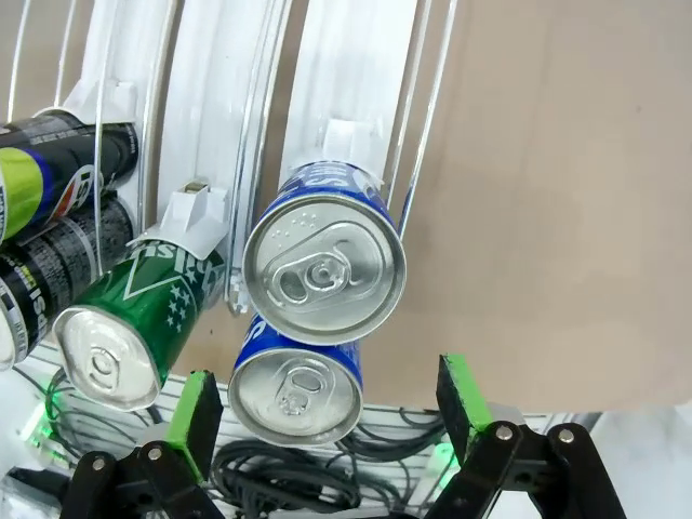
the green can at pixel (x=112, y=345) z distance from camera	13 centimetres
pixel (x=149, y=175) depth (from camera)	24 centimetres
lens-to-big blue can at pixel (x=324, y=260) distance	12 centimetres
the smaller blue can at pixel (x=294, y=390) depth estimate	14 centimetres
